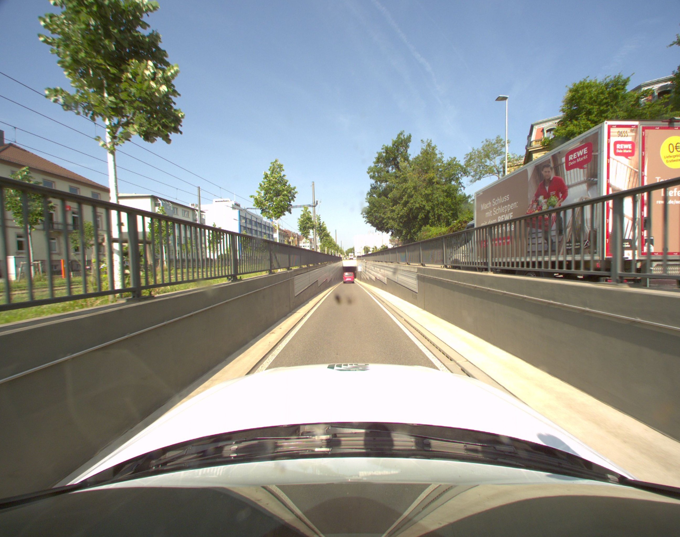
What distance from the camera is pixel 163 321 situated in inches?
115

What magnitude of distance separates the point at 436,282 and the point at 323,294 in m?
10.5

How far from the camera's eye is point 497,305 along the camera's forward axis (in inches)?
183

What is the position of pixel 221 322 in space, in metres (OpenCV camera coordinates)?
(-2.05, 0.90, 4.23)

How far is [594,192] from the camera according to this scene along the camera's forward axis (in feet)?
14.0

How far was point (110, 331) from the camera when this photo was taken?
227 cm

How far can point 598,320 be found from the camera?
9.06ft

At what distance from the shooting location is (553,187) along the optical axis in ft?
16.8

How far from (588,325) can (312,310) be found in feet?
26.5

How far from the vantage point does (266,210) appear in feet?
46.6

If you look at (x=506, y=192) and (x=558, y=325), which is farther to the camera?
(x=506, y=192)

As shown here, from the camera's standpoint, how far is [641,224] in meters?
2.55

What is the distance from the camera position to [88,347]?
208cm

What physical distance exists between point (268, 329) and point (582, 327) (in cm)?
598

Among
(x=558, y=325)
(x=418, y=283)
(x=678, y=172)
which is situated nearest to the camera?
(x=558, y=325)

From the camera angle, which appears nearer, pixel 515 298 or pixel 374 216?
pixel 515 298

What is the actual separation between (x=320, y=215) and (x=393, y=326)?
94.2 ft

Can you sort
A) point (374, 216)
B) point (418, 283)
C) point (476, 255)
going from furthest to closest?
point (374, 216) > point (418, 283) > point (476, 255)

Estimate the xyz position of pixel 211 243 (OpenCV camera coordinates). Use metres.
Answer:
(-2.33, -0.40, 4.47)

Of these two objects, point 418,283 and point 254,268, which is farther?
point 418,283

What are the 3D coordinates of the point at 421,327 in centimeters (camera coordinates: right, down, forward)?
(201, 156, 664)

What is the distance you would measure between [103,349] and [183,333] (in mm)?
1070

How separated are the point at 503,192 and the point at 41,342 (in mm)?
8385
